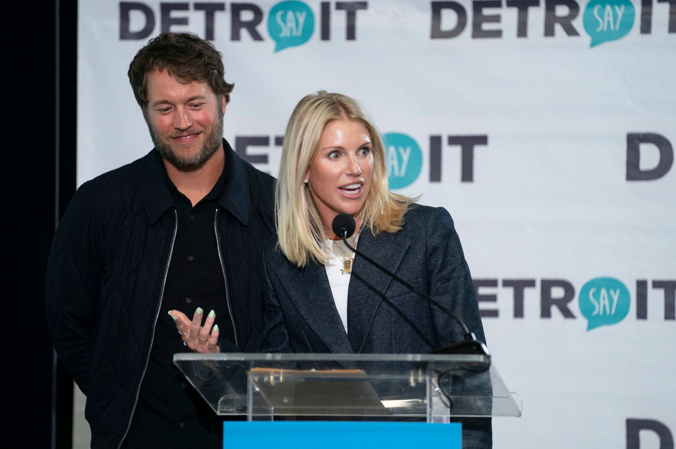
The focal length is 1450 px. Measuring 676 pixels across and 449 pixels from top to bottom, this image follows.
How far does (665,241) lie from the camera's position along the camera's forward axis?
272 inches

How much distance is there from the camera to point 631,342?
6910 mm

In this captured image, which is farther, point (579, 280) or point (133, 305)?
point (579, 280)

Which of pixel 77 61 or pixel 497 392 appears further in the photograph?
pixel 77 61

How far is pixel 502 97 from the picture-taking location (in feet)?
23.4

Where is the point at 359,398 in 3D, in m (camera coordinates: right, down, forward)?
(0.05, 0.40, 3.32)

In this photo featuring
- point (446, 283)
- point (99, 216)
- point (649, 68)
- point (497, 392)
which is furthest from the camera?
point (649, 68)

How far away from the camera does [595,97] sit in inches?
277

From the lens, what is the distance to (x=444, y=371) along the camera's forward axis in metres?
3.19

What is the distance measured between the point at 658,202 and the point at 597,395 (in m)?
0.97

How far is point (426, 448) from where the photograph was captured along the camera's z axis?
3.14 m

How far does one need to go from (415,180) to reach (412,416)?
12.6 feet

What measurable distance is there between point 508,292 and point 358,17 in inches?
61.5

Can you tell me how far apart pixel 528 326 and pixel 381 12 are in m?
1.72

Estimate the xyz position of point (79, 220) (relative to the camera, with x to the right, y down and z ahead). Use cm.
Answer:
(-99, -1, 553)

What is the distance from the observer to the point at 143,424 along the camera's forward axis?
529cm

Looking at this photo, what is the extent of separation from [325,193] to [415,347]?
2.09ft

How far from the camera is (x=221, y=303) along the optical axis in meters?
5.36

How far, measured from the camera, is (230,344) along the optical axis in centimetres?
461

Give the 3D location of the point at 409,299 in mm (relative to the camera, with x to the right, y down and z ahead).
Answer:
(226, 236, 4562)

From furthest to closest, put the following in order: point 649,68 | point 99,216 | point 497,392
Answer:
point 649,68
point 99,216
point 497,392

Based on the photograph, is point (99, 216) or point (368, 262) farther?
point (99, 216)

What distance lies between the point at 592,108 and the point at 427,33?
0.90 m
